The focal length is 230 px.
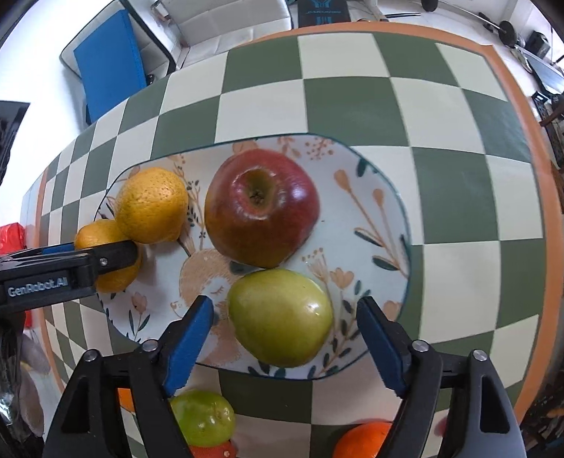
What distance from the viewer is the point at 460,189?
0.135 meters

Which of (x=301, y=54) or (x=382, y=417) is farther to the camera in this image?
(x=301, y=54)

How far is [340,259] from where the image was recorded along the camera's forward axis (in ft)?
0.469

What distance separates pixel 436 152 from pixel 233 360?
216 millimetres

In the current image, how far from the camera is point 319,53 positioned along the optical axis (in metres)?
0.172

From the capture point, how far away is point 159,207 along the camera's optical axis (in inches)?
5.05

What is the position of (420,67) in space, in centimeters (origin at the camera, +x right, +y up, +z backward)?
(13.3, 16.0, -14.9)

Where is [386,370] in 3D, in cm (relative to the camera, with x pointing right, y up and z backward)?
(3.5, -4.7, -6.0)

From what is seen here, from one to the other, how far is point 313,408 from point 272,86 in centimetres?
27.9

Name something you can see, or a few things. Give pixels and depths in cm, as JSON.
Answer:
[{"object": "small green fruit", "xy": [204, 416], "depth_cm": 11.8}, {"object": "green apple", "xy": [281, 316], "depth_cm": 10.1}, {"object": "flower-patterned plate", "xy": [370, 209], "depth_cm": 13.2}, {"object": "red apple", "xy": [261, 206], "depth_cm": 10.1}]

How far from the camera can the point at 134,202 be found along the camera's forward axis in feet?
0.402

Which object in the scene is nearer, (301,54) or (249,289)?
(249,289)

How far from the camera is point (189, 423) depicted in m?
0.113

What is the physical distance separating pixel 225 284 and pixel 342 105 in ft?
0.547

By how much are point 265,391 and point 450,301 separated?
0.161 metres

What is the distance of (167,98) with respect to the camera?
20.8 centimetres

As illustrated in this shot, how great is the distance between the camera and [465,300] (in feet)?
0.411

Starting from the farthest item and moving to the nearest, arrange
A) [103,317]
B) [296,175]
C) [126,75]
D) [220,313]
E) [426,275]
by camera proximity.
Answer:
[126,75] → [103,317] → [220,313] → [426,275] → [296,175]
